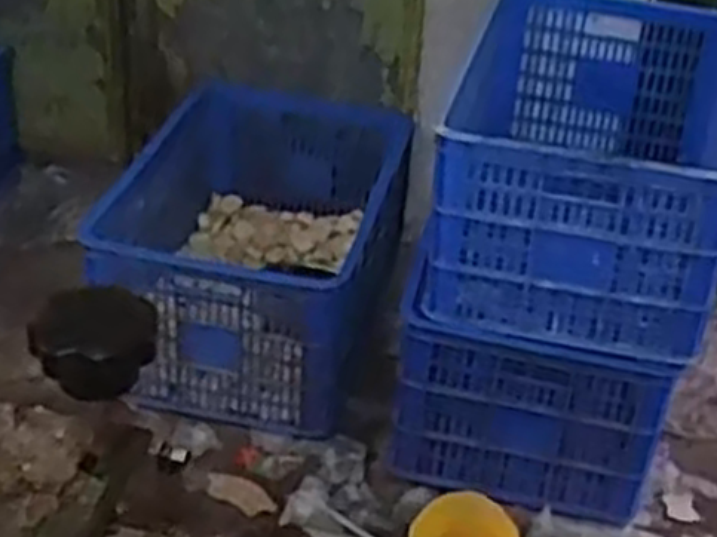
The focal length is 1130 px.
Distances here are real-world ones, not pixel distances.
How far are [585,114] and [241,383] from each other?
78.6 centimetres

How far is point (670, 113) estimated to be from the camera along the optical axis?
79.91 inches

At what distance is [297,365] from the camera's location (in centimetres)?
177.0

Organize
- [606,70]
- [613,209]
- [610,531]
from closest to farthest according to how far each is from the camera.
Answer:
[613,209], [610,531], [606,70]

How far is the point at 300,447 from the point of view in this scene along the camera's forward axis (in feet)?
5.853

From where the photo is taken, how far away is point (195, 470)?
5.638 ft

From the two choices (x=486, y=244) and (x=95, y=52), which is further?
(x=95, y=52)

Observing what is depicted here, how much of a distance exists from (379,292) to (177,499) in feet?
1.575

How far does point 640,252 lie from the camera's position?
1504mm

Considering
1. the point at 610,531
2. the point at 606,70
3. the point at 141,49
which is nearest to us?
the point at 610,531

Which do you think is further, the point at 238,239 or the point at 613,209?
the point at 238,239

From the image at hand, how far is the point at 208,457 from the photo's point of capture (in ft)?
5.705

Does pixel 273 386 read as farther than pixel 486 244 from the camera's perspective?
Yes

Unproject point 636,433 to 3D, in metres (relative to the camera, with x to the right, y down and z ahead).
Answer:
(0.407, 0.243, 1.640)

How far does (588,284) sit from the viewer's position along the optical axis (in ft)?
5.060

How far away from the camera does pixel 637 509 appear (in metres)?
1.733

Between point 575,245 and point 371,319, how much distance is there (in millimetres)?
474

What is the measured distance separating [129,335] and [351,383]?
1514 millimetres

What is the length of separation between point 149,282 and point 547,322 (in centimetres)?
60.2

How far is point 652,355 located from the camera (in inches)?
61.27

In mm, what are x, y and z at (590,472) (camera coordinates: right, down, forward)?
(349, 308, 1691)

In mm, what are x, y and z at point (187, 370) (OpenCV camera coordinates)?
(-266, 159, 1804)

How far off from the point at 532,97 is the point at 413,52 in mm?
238
